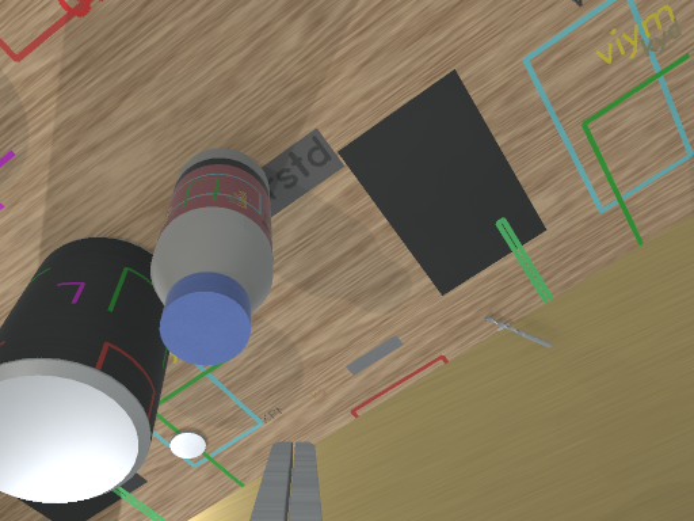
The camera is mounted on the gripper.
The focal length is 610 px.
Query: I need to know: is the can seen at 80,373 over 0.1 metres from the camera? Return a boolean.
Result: True
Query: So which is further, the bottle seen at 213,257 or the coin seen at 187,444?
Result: The coin.
